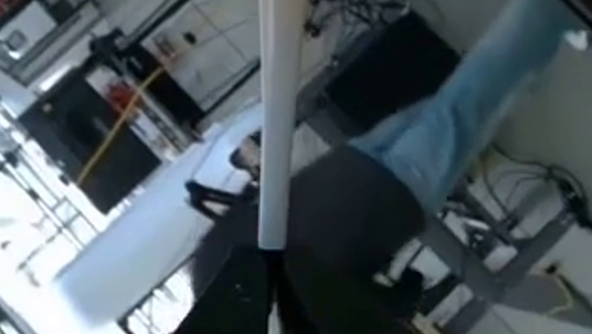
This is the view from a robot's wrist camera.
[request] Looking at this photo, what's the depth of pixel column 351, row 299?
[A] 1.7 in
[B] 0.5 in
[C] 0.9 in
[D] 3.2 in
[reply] D
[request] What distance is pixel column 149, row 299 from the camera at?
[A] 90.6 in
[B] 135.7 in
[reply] B
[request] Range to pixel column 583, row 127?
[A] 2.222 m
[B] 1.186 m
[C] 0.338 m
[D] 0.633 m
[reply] A
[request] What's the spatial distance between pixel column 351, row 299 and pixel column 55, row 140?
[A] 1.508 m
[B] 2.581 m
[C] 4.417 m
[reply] B
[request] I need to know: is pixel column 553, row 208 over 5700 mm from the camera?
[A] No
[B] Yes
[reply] A
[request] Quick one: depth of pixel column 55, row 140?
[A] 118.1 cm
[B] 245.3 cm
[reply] B
